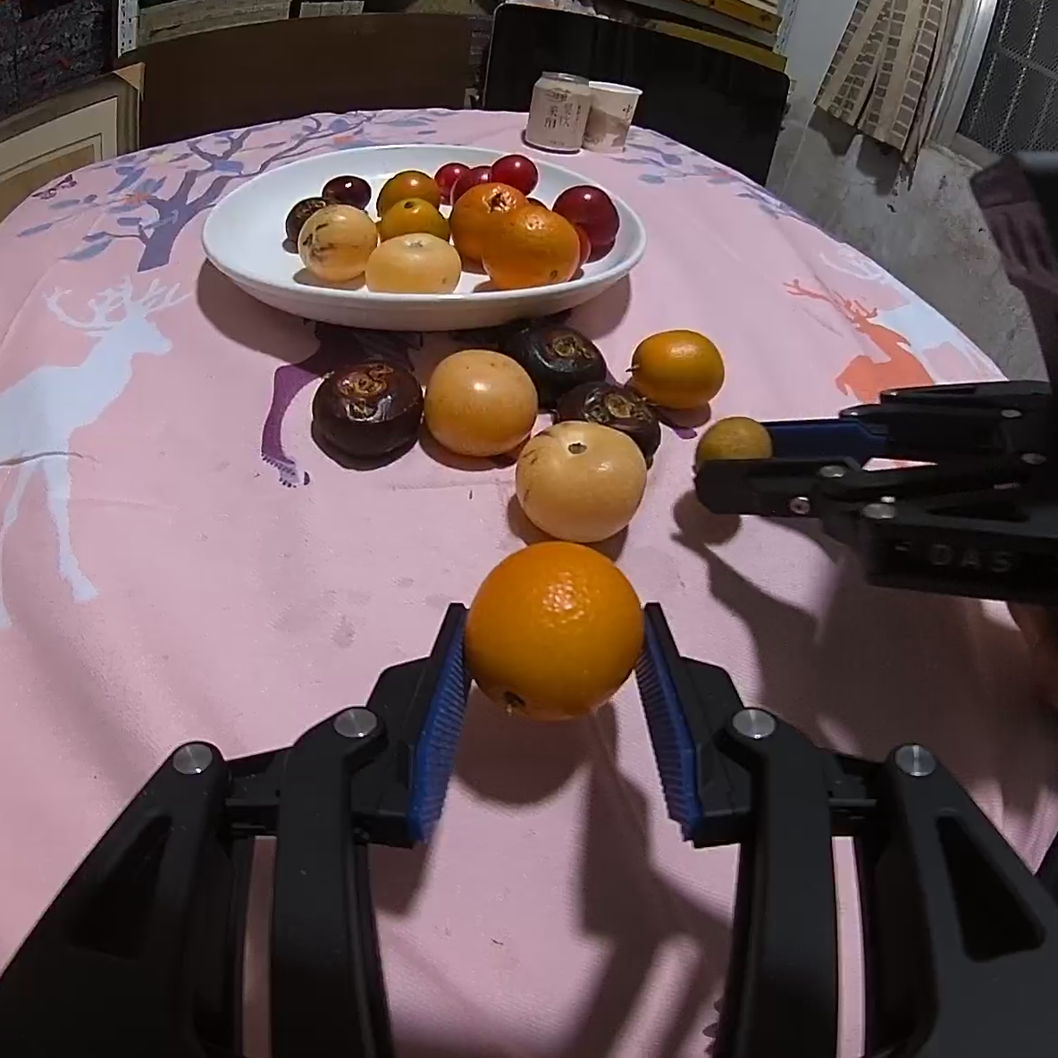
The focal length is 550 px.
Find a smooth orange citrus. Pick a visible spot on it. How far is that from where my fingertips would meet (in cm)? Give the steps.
Where the fingertips would meet: pixel (551, 628), depth ≈ 13.1 cm
Smooth orange citrus: pixel (677, 369), depth ≈ 22.3 cm
Ahead = object depth − fingertip depth = 22.3 − 13.1 = 9.2 cm
Right of the fingertips ≈ 5.3 cm
Down from the fingertips ≈ -8.3 cm
Distance = √(ahead² + right² + down²) = √(9.2² + 5.3² + (-8.3)²) = 13.5 cm
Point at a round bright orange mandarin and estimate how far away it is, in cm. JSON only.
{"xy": [554, 630], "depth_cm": 9.8}
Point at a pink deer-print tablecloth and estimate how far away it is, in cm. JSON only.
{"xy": [114, 541], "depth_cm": 13.4}
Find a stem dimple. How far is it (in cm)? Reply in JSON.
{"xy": [577, 449], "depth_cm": 17.1}
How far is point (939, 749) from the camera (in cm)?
14.0
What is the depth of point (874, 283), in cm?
42.6
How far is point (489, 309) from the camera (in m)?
0.215
